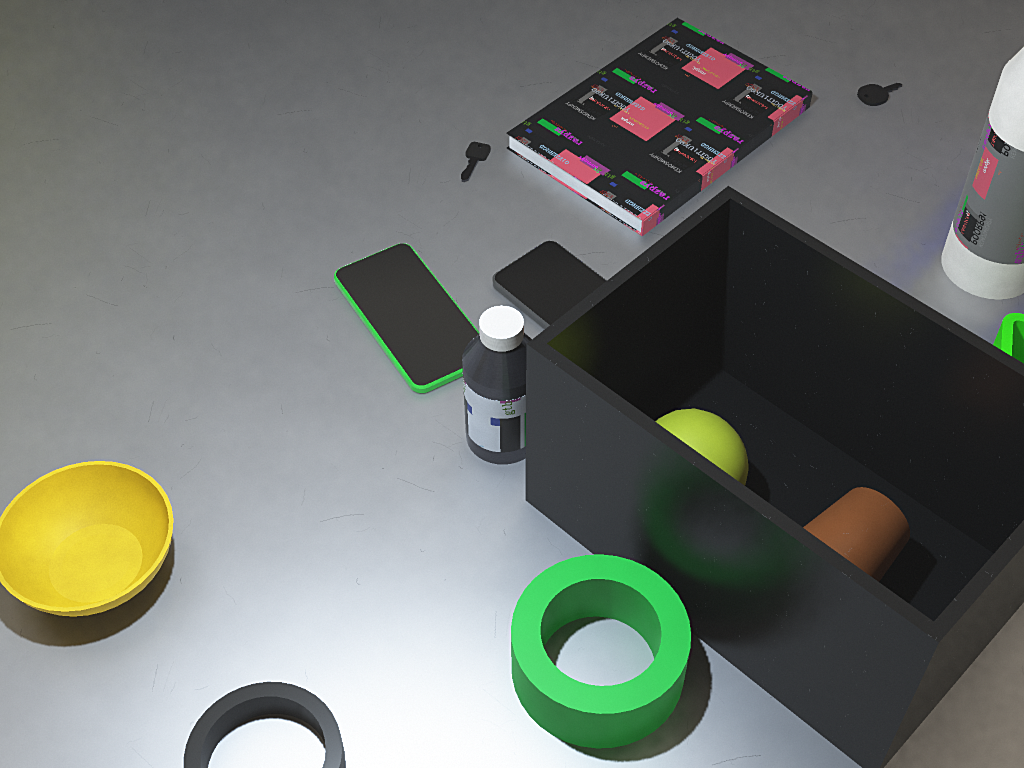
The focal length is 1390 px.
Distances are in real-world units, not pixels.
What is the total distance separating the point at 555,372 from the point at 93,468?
343 mm

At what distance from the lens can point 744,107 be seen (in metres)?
1.244

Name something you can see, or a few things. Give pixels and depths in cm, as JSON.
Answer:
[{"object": "key", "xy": [876, 93], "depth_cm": 127.8}]

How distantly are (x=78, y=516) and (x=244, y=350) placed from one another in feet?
0.617

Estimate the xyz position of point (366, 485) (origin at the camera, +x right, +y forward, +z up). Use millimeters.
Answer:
(-105, 1006, -73)

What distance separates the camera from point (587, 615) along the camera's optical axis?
36.79 inches

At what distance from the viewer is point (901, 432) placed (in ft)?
3.150

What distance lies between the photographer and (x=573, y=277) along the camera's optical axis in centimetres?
112.5

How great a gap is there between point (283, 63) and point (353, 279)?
0.994 feet

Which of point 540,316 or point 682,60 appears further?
point 682,60

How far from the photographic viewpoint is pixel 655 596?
0.891m

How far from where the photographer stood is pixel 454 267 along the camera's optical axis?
1144 millimetres

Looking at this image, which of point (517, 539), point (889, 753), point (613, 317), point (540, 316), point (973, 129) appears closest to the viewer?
point (889, 753)

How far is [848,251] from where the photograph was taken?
115.4cm

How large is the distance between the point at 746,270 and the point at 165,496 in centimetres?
43.1

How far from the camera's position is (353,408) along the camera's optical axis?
3.448ft

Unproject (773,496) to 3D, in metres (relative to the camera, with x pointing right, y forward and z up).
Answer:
(0.186, 0.994, -0.080)
